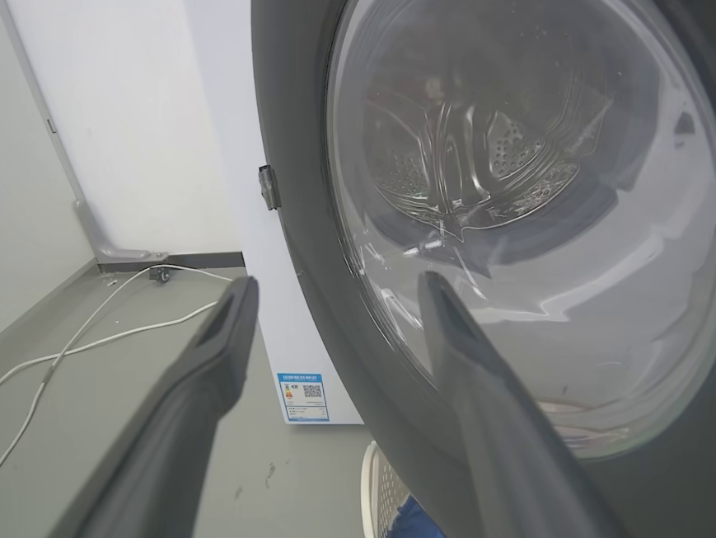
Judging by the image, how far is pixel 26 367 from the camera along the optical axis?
0.920 metres

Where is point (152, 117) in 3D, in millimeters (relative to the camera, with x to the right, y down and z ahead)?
(-526, -385, 1009)

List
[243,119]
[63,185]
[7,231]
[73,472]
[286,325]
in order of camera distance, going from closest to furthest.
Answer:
[243,119], [286,325], [73,472], [7,231], [63,185]

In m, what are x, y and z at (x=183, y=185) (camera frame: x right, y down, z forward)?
(-0.483, -0.230, 1.103)

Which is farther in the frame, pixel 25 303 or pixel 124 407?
pixel 25 303

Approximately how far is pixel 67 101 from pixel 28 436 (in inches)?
31.36

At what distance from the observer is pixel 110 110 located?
1004 mm

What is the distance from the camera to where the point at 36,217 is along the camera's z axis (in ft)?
3.291

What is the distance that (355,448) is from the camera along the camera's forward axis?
0.659 metres

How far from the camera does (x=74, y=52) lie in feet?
3.068

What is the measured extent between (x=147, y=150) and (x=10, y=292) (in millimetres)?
473

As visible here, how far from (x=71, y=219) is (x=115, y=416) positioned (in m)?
0.636

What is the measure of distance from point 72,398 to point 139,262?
478mm

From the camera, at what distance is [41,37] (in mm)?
918

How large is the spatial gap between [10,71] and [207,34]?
0.898 meters

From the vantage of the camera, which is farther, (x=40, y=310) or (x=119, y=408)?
(x=40, y=310)

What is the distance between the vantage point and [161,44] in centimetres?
91.6

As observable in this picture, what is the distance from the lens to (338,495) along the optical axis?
598mm

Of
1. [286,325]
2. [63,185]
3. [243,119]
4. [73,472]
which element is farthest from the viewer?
[63,185]

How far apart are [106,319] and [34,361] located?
18.1 cm

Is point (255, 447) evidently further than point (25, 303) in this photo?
No

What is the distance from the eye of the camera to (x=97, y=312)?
1.089 m

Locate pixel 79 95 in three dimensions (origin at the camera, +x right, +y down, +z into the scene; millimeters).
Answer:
(-706, -440, 989)
